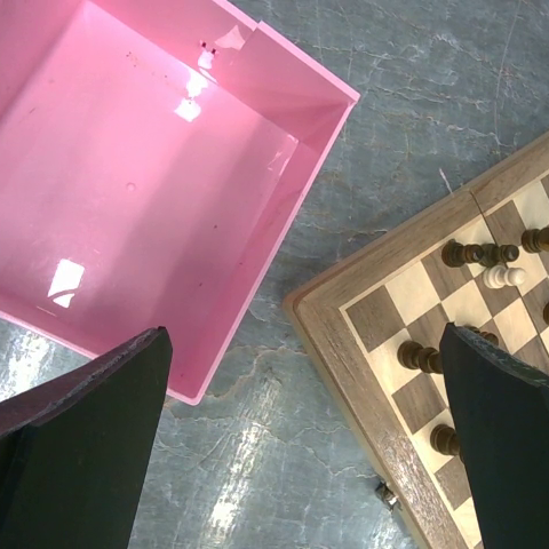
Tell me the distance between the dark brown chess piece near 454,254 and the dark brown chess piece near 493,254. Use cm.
approx 3 cm
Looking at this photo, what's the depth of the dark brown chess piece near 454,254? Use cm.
31 cm, roughly.
